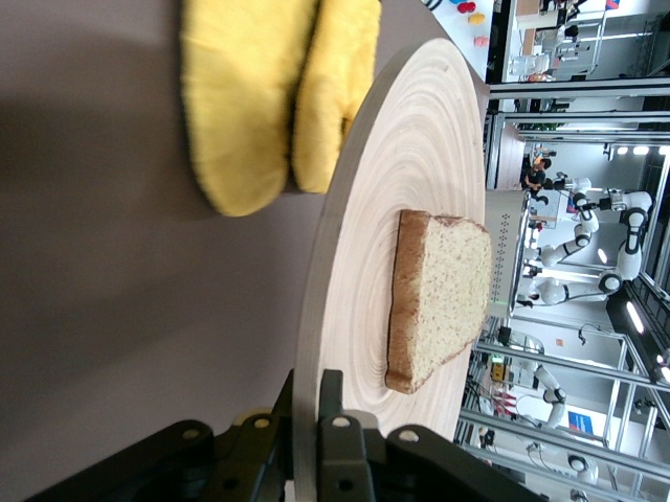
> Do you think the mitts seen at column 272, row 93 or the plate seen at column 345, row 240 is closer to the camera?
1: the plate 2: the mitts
1: the plate
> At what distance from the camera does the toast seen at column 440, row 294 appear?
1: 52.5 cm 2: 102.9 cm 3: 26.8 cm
3: 26.8 cm
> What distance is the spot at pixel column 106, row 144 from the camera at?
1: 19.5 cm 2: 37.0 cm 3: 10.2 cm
1: 19.5 cm
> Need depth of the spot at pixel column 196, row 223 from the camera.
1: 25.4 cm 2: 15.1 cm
1: 25.4 cm
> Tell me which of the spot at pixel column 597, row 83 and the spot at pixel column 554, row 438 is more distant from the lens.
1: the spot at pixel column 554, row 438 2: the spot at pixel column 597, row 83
1: the spot at pixel column 554, row 438
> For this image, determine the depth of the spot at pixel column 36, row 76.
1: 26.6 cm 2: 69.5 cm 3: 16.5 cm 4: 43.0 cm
3: 16.5 cm
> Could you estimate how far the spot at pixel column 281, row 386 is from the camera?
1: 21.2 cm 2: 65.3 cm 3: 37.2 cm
3: 37.2 cm
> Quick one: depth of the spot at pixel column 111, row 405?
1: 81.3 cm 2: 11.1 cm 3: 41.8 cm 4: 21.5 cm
4: 21.5 cm
